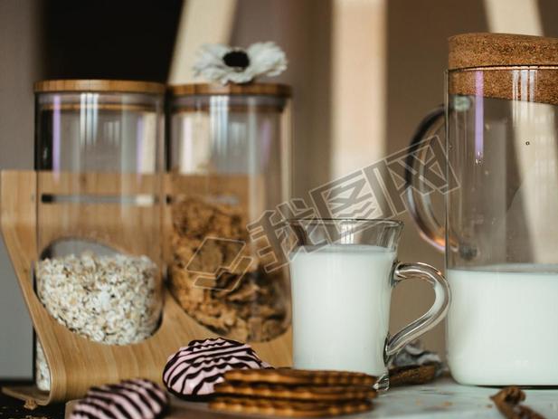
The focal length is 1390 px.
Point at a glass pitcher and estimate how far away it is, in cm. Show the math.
Location: (532, 210)
Opposite edges: (524, 36), (537, 384)
Apparent span = sqrt((537 - 524)**2 + (384 - 36)**2) = 348 px
True span ~ 21.2 cm
Distance from the camera = focal length * true span / apparent span = 1390 * 21.2 / 348 = 84.7 cm
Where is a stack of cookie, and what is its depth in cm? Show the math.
Location: (294, 393)
Opposite edges: (214, 393), (375, 393)
Apparent span = 375 - 214 = 161 px
True span ~ 8.6 cm
Distance from the camera = focal length * true span / apparent span = 1390 * 8.6 / 161 = 74.2 cm
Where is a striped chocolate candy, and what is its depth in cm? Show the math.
Location: (206, 366)
Opposite edges: (163, 380), (253, 350)
Apparent span = sqrt((253 - 163)**2 + (380 - 350)**2) = 95 px
True span ~ 5.5 cm
Distance from the camera = focal length * true span / apparent span = 1390 * 5.5 / 95 = 80.5 cm
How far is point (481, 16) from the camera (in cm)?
114.6
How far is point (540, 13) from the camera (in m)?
1.10
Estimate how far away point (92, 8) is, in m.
1.13
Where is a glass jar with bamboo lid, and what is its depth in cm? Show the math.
Location: (99, 207)
Opposite edges: (99, 80), (99, 340)
Apparent span = 340 - 80 = 260 px
True span ~ 18.6 cm
Distance from the camera = focal length * true span / apparent span = 1390 * 18.6 / 260 = 99.4 cm
